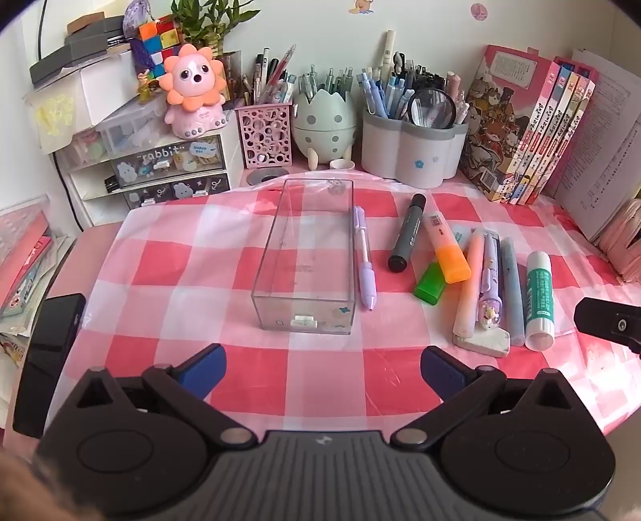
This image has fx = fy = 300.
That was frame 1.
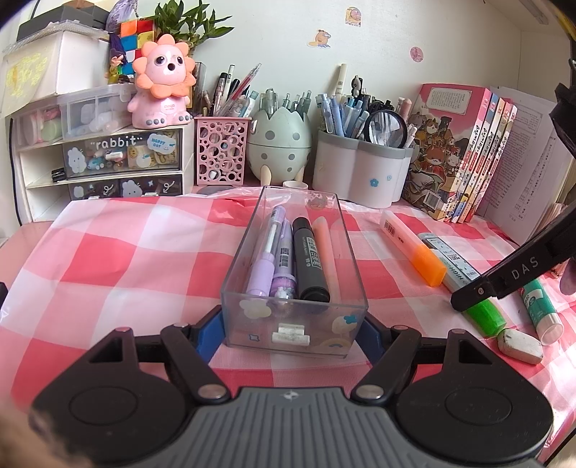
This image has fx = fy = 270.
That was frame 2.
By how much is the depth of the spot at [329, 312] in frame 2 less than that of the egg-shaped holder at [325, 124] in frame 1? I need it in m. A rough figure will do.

0.21 m.

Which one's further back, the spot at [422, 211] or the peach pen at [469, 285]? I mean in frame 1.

The spot at [422, 211].

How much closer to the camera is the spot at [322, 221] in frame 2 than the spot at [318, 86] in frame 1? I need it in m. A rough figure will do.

0.10 m.

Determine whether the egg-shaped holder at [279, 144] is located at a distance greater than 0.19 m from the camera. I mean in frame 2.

Yes.

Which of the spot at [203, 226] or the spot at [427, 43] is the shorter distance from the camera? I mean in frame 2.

The spot at [203, 226].

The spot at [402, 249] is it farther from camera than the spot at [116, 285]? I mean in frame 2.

Yes.

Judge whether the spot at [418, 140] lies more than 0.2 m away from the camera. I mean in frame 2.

Yes.

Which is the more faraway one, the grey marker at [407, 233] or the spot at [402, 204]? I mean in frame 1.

The spot at [402, 204].

